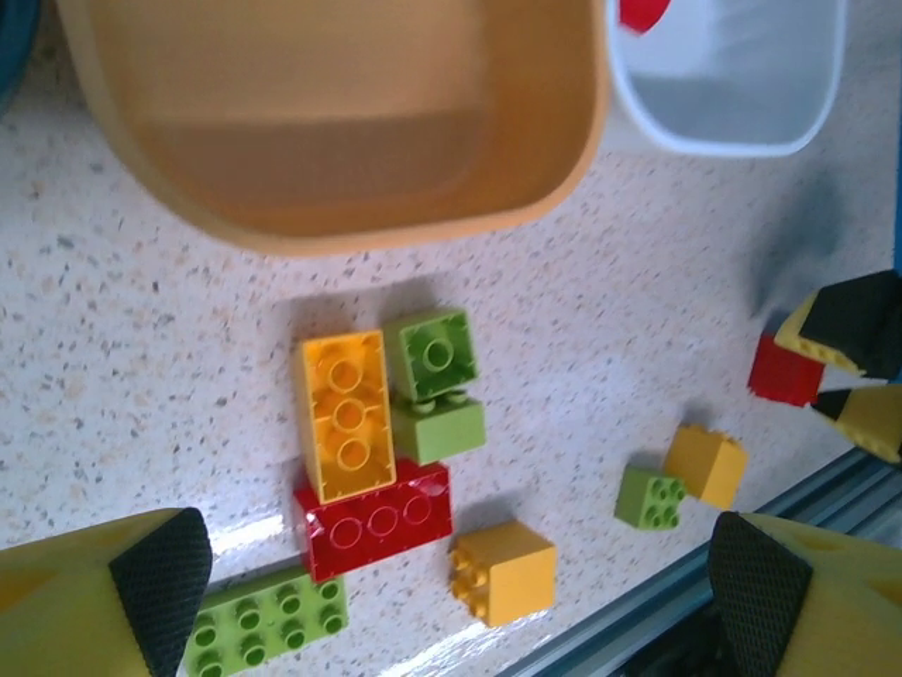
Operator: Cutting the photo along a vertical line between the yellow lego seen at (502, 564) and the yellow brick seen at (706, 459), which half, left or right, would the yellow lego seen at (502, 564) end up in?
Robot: left
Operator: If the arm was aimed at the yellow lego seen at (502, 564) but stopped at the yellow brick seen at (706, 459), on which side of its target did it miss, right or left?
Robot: right
